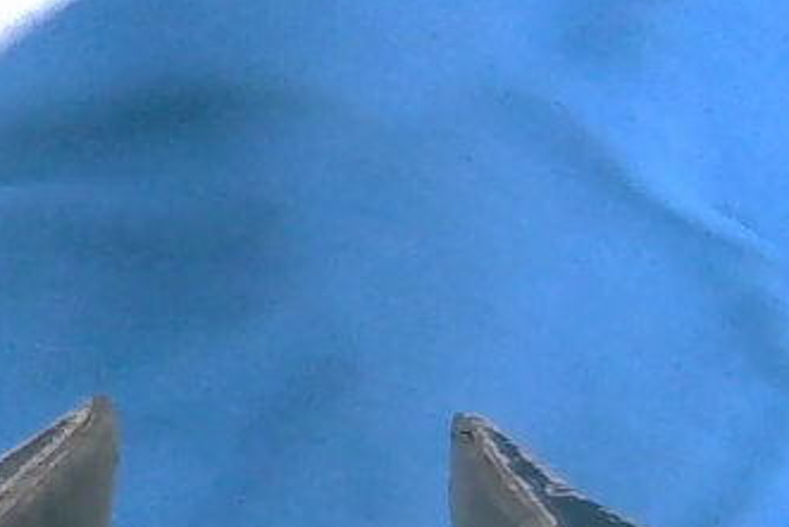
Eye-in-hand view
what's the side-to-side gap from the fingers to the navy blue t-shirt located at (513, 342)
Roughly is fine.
My estimate is 6 cm to the right.

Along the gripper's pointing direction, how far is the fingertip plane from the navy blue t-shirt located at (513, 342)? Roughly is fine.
8 cm from the fingertips.

